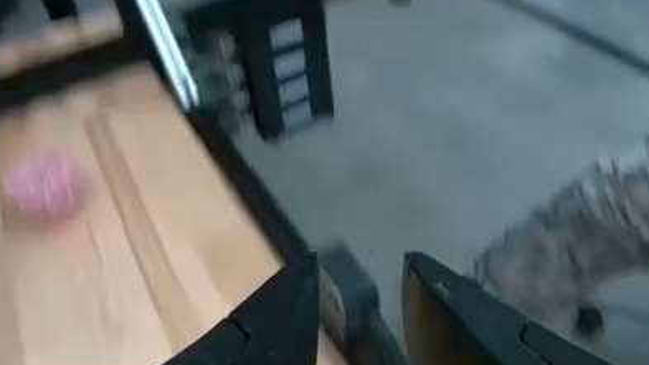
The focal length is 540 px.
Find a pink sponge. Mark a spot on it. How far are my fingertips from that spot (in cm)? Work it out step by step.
Where the fingertips would meet: pixel (358, 275), depth: about 11.0 cm
Pink sponge: pixel (45, 177), depth: about 45.5 cm
Forward = object depth - fingertip depth = 45.5 - 11.0 = 34.5 cm
Right of the fingertips: about -23.5 cm
Down from the fingertips: about -2.3 cm
Total distance = sqrt(forward^2 + right^2 + down^2) = sqrt(34.5^2 + (-23.5)^2 + (-2.3)^2) = 41.8 cm
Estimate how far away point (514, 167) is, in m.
1.623
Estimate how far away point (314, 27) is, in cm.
71.8
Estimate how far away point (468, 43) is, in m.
2.152
